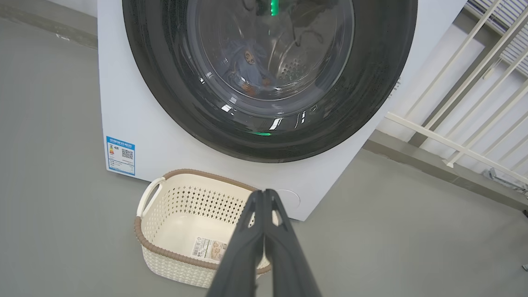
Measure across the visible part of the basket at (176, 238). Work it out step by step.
Real size ≈ 22.4 cm
Endpoints: (159, 275), (208, 174)
Size in the image = √((208 − 159)² + (275 − 174)²) = 112 px
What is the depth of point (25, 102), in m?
0.657
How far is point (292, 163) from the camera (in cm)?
54.7
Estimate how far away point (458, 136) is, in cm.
150.3
